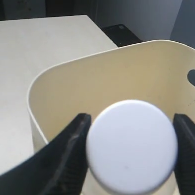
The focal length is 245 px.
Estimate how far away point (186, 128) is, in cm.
9.5
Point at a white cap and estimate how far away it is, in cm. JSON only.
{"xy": [131, 145], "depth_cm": 9.2}
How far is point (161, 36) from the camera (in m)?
0.943
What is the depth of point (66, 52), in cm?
51.9
